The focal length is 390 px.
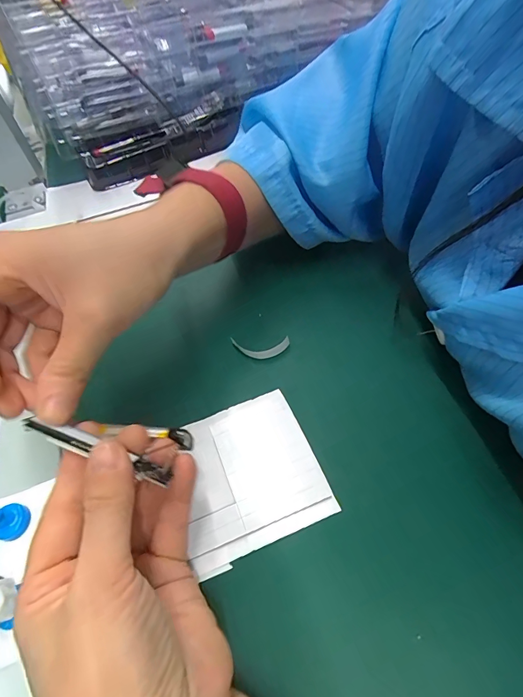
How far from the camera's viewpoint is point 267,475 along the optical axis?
21.7 cm

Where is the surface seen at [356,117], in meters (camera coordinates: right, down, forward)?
(0.059, -0.143, 0.240)

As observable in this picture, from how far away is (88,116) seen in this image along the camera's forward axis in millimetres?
368

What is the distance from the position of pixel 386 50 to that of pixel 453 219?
0.11 metres

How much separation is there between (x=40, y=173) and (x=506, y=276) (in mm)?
444

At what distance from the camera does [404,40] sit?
21.2 cm

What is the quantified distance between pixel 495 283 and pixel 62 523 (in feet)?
0.77

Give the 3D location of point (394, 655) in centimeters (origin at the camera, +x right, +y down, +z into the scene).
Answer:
(6.0, 13.9, 17.5)

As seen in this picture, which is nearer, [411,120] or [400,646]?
[400,646]

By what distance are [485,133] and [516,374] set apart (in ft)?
0.38

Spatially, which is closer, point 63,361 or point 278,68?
point 63,361

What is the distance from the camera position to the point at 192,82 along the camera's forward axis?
0.40 meters

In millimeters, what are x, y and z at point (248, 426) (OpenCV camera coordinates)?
(-8, 47, 234)

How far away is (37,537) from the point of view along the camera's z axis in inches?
6.31

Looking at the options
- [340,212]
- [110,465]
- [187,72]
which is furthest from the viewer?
[187,72]

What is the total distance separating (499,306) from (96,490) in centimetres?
19.3

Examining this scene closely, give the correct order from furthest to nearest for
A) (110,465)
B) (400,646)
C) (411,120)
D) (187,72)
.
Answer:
1. (187,72)
2. (411,120)
3. (400,646)
4. (110,465)

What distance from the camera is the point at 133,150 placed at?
398mm

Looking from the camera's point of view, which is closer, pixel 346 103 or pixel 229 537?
pixel 229 537

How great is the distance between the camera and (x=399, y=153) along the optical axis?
0.740ft

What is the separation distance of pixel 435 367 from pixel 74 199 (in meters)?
0.38

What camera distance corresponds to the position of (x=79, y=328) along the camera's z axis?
0.563 ft

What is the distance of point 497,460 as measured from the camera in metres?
0.22
